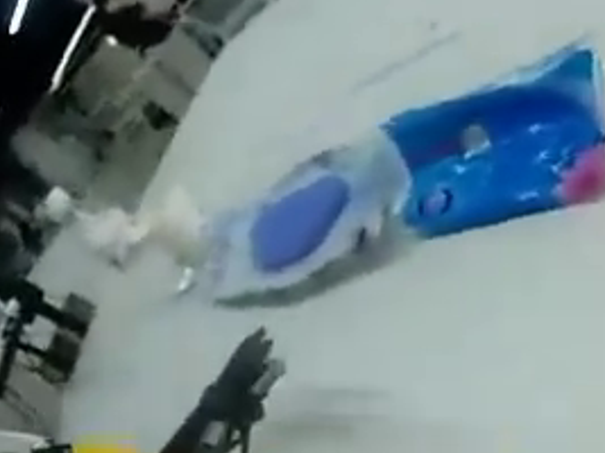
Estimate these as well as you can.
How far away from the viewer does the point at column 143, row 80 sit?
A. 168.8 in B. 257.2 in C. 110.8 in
A
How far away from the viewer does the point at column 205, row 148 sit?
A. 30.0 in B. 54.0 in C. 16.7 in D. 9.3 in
A
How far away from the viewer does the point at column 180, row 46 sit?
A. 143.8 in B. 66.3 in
A
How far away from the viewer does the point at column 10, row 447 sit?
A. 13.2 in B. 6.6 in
B
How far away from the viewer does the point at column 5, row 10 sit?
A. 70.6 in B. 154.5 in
B
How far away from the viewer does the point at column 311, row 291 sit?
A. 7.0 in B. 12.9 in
B
